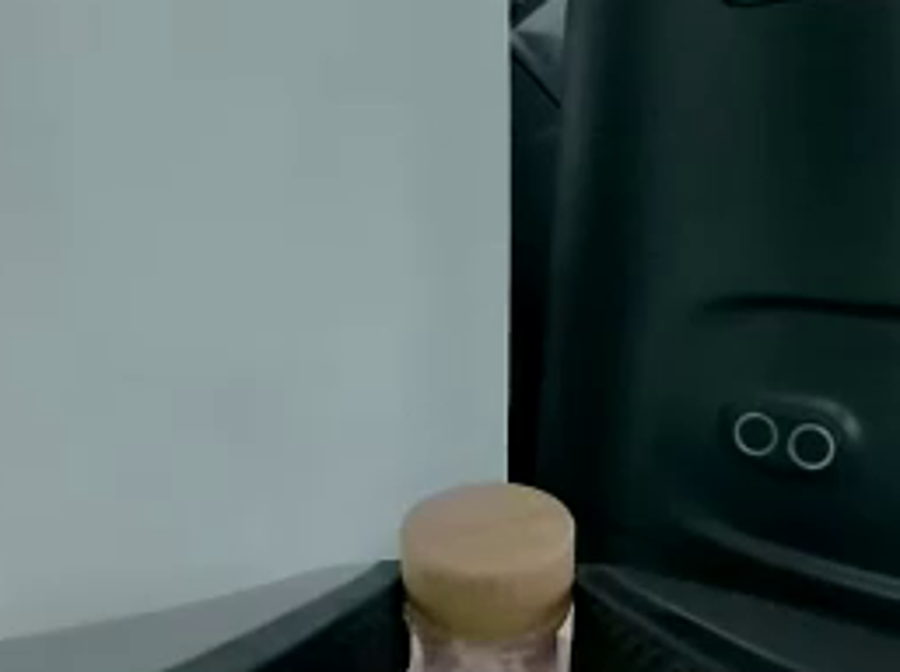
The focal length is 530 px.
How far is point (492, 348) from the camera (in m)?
0.251
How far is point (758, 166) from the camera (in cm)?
21.3
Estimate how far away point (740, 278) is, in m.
0.225
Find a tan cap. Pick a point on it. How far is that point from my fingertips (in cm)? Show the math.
Where the fingertips would meet: at (472, 568), depth ≈ 10.7 cm
Tan cap: at (488, 554), depth ≈ 8.8 cm
Forward = object depth - fingertip depth = 8.8 - 10.7 = -1.9 cm
Right of the fingertips ≈ 0.4 cm
Down from the fingertips ≈ -1.2 cm
Total distance = sqrt(forward^2 + right^2 + down^2) = sqrt((-1.9)^2 + 0.4^2 + (-1.2)^2) = 2.3 cm
